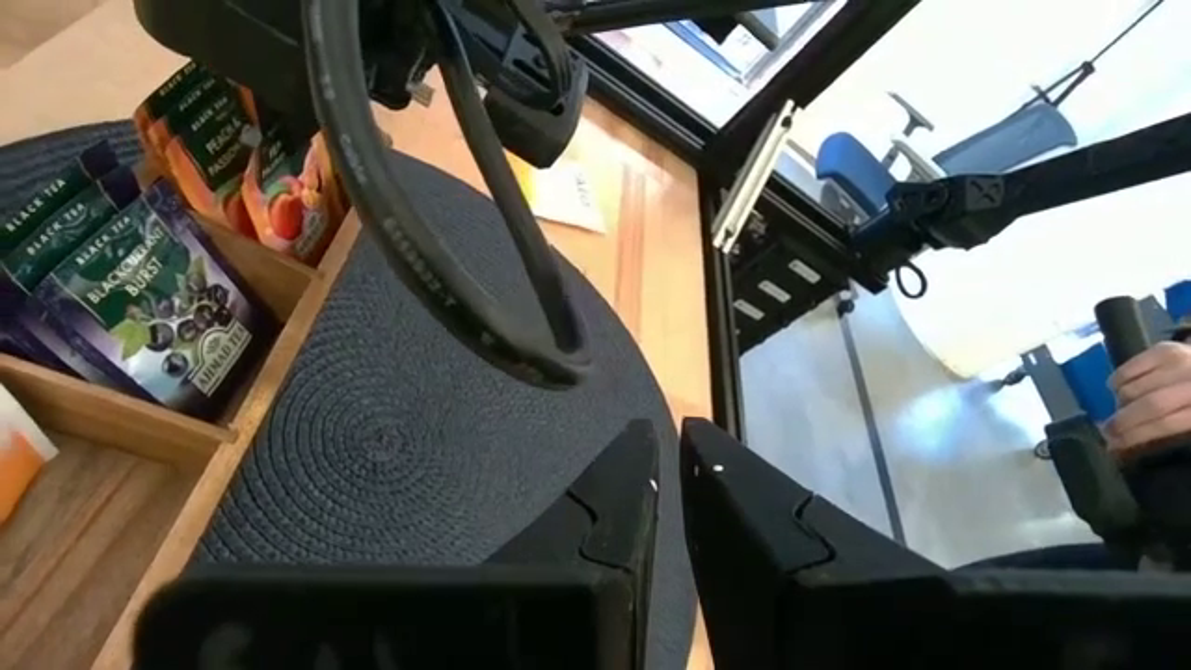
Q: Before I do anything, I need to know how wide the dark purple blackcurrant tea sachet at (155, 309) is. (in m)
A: 0.070 metres
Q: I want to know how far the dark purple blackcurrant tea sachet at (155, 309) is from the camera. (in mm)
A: 204 millimetres
